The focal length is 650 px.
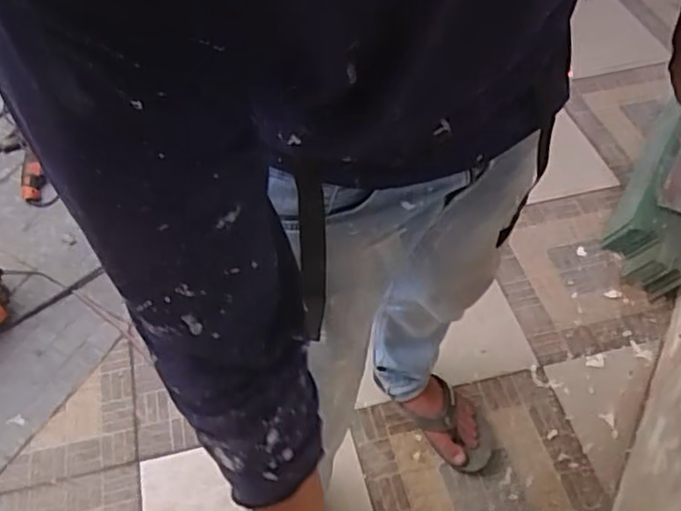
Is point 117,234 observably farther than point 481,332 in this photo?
No

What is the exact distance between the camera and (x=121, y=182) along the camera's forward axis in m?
0.270

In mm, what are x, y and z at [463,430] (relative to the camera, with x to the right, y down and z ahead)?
(219, 313, 1210)

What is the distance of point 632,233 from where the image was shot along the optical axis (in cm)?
145.2

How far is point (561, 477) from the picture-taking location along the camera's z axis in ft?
3.860

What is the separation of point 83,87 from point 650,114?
1.773 meters

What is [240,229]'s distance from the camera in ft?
1.136

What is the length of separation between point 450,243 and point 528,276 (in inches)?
26.69

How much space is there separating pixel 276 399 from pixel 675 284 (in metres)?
1.151

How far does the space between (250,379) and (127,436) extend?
2.968 ft

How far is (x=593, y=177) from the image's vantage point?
5.142ft

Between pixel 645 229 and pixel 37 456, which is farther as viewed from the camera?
pixel 645 229

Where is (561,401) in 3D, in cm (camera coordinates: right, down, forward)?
(41.0, 27.2, 127.1)

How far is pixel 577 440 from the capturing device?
1.229 metres

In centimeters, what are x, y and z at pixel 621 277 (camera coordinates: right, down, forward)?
(59.1, 4.3, 143.3)

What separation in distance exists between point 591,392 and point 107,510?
2.989 ft

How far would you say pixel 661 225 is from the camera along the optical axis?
1.382m

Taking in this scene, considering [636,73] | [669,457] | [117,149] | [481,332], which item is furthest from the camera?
[636,73]

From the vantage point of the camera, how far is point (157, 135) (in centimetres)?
26.3

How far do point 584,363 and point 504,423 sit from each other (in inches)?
8.36

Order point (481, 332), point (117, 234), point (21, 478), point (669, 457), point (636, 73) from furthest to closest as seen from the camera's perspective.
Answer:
point (636, 73)
point (481, 332)
point (21, 478)
point (669, 457)
point (117, 234)

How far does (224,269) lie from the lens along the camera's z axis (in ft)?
1.181
